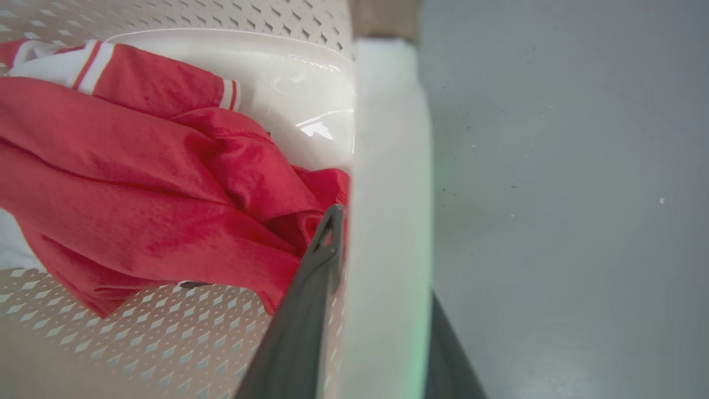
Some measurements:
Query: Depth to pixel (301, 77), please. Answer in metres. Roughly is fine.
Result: 0.20 m
